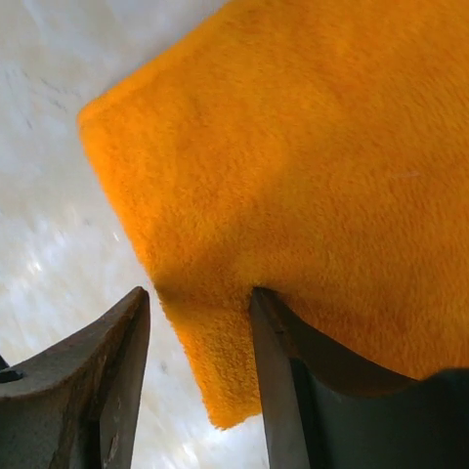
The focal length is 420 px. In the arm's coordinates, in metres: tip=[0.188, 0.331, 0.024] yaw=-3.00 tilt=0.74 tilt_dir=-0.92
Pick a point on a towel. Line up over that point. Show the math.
Towel: pixel (359, 153)
Spot straight below the gripper: (203, 295)
Gap right in the image ≈ 0.048 m
Gap up in the image ≈ 0.051 m
Image right, in the arm's axes = (cos(yaw), sin(yaw)) = (cos(-3.00), sin(-3.00)) = (-0.990, -0.141)
Image up, in the arm's axes = (-sin(yaw), cos(yaw)) = (0.141, -0.990)
Move = gap right · image right + gap up · image up = 0.048 · (-0.990, -0.141) + 0.051 · (0.141, -0.990) = (-0.040, -0.057) m
Goal = tip + move = (0.188, 0.331) + (-0.040, -0.057) = (0.148, 0.274) m
Length of the move = √((-0.040)² + (-0.057)²) = 0.070 m
Lined up before the move (within 0.02 m)? 0.070 ≥ 0.02, so no
